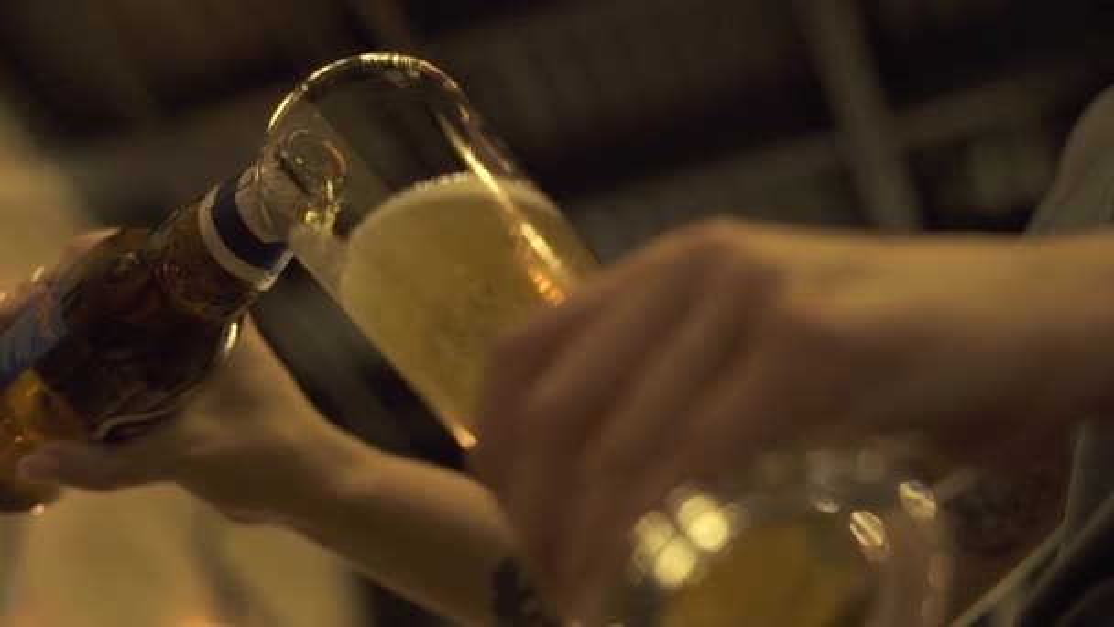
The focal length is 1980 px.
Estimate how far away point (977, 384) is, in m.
0.444
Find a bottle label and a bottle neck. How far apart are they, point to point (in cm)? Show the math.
Bottle label: pixel (240, 237), depth ≈ 65.3 cm
Bottle neck: pixel (217, 253), depth ≈ 65.9 cm
Difference in the image plane ≈ 1.0 cm
Depth difference = 65.9 - 65.3 = 0.6 cm
Straight-line distance = sqrt(difference in the image plane^2 + depth difference^2) = sqrt(1.0^2 + 0.6^2) = 1.2 cm
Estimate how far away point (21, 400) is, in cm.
68.2
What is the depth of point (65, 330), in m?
0.667
